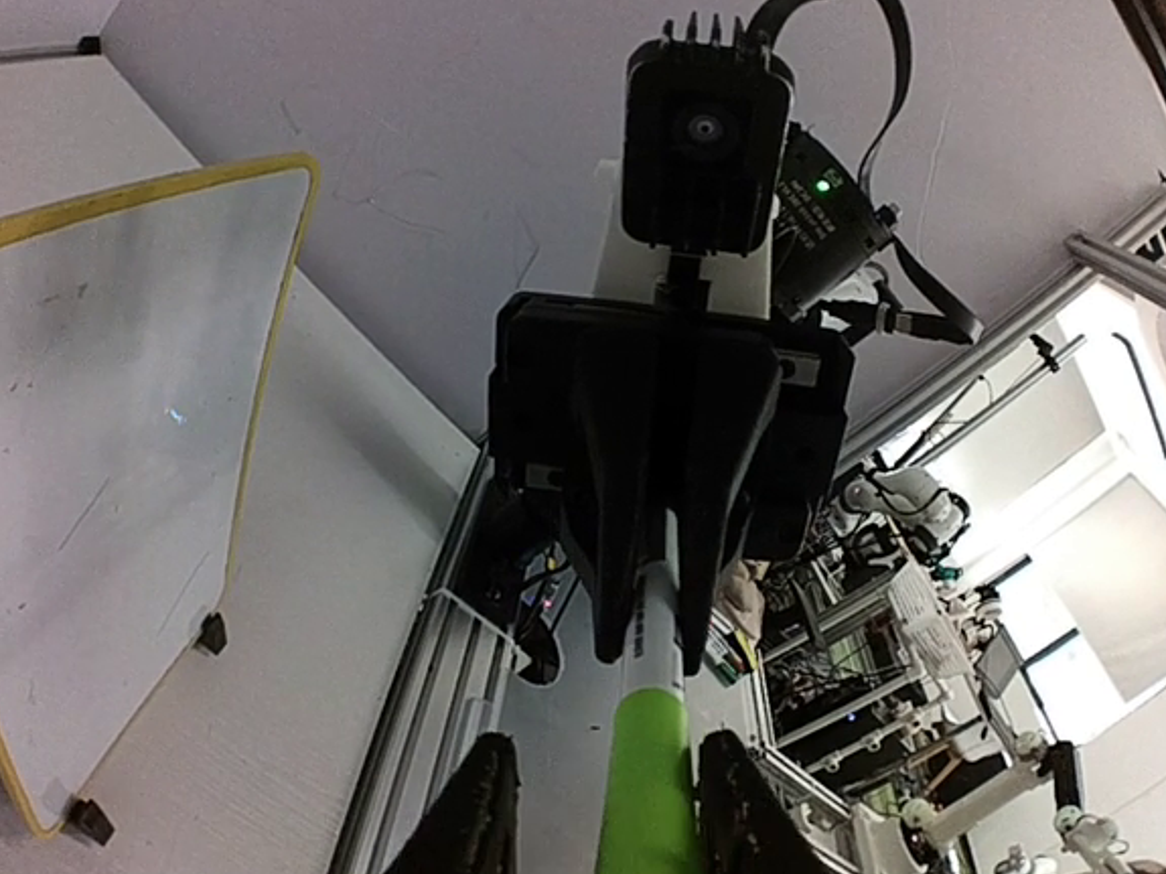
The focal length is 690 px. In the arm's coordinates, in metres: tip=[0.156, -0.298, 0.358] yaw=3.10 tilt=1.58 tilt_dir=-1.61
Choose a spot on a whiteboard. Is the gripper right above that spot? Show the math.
Whiteboard: at (134, 297)
Where the gripper would land: (617, 755)
Gap right in the image ≈ -0.134 m
Gap up in the image ≈ 0.118 m
Image right, in the arm's axes = (cos(yaw), sin(yaw)) = (cos(3.10), sin(3.10)) = (-0.999, 0.042)
Image up, in the arm's axes = (-sin(yaw), cos(yaw)) = (-0.042, -0.999)
Move = gap right × image right + gap up × image up = -0.134 × (-0.999, 0.042) + 0.118 × (-0.042, -0.999) = (0.129, -0.124) m
New position = tip + move = (0.156, -0.298) + (0.129, -0.124) = (0.285, -0.422) m
Length of the move = √(0.129² + (-0.124)²) = 0.179 m
Lined up (within 0.02 m)? 0.179 ≥ 0.02, so no
